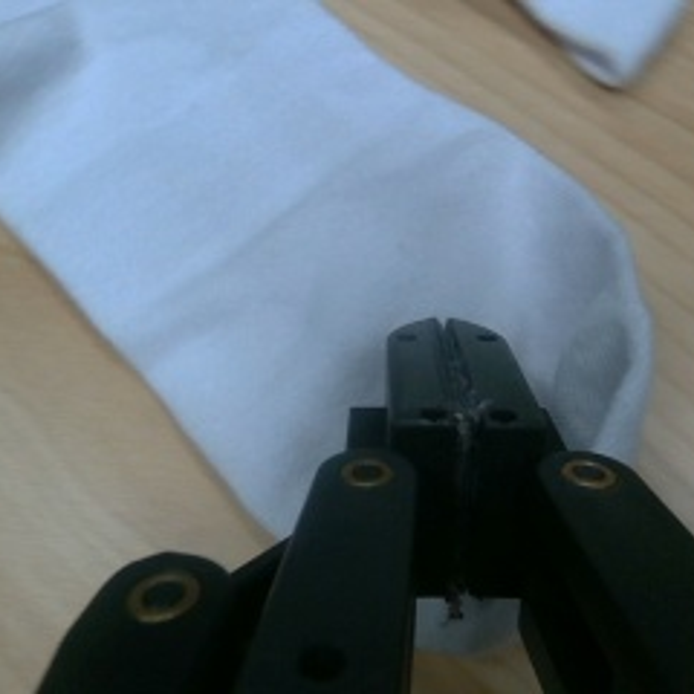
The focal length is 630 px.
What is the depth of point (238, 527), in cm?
10.0
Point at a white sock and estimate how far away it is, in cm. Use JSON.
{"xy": [261, 200], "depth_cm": 11.2}
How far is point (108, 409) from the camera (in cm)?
11.6
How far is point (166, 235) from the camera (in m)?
0.127
